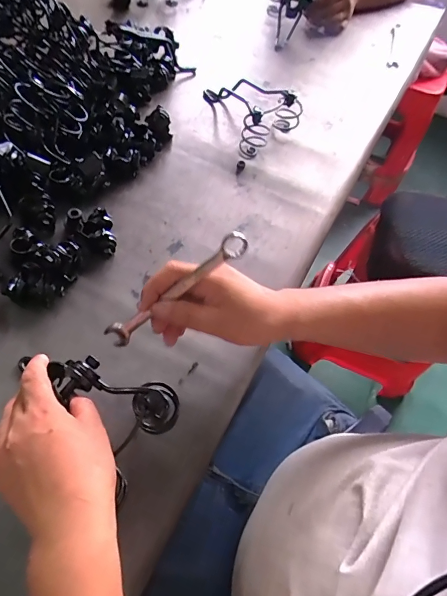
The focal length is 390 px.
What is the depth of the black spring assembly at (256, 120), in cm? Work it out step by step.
Opposite edges: (207, 89), (249, 160)
Actual size ≈ 14.2 cm
Apparent size = sqrt((249 - 207)^2 + (160 - 89)^2) = 82 px
Distance = focal length * actual size / apparent size = 390 * 14.2 / 82 = 67.5 cm
